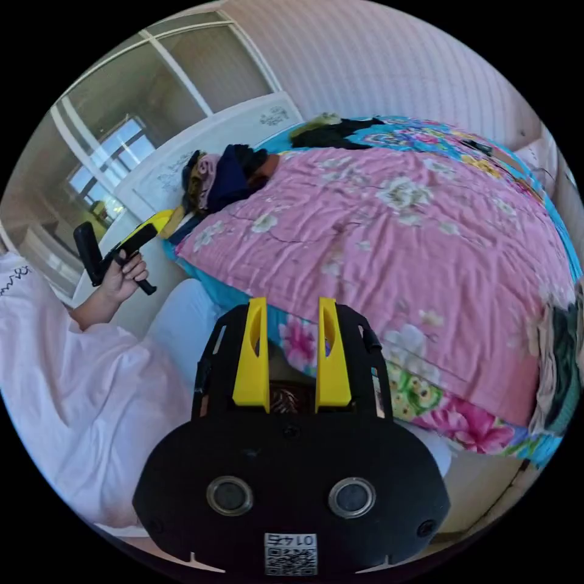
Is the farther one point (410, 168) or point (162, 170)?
point (162, 170)

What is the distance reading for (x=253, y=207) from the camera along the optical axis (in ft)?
1.80

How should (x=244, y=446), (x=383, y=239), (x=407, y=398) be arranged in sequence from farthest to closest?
(x=383, y=239) > (x=407, y=398) > (x=244, y=446)

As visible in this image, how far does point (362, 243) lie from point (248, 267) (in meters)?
0.28

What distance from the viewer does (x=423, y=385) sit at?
0.20 m

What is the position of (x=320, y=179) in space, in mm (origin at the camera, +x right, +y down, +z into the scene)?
(92, -421, 510)

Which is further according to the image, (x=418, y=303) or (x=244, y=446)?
(x=418, y=303)

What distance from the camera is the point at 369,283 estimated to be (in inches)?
11.25

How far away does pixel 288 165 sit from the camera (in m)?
0.64

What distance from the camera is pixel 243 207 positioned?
1.893ft

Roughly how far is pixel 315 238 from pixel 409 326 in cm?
26.9

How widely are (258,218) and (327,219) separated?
0.751 ft

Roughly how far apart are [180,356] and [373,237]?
0.49 metres

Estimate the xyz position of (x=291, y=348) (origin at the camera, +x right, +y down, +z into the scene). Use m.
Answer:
(-0.006, 0.093, 0.322)

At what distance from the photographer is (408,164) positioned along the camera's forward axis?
398 mm

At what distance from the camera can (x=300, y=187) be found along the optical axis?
0.52 meters

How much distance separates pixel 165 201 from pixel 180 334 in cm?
103.2

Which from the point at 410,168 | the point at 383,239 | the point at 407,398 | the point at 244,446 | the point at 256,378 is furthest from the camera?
the point at 410,168

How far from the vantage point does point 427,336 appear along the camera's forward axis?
0.21 metres

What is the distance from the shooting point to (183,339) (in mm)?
356

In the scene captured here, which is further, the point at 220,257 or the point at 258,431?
the point at 220,257

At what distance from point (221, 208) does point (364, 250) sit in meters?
0.63

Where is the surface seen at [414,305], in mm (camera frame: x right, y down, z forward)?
(195, 10, 237)
